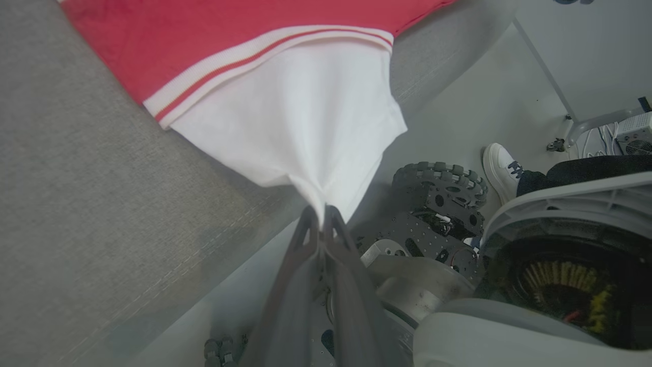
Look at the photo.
- 3D dist the surface at column 440, row 177 to the white sleeve seen at column 300, row 123: 17.8 inches
- the white sleeve seen at column 300, row 123 depth value: 5.7 inches
- est. distance the surface at column 102, row 130 to the surface at column 205, row 155: 2.0 inches
- line length the surface at column 86, row 310 to the surface at column 113, row 234: 1.5 inches
- the surface at column 440, row 177 depth: 20.4 inches
- line length the surface at column 99, row 111 to the surface at column 558, row 64: 50.7 inches
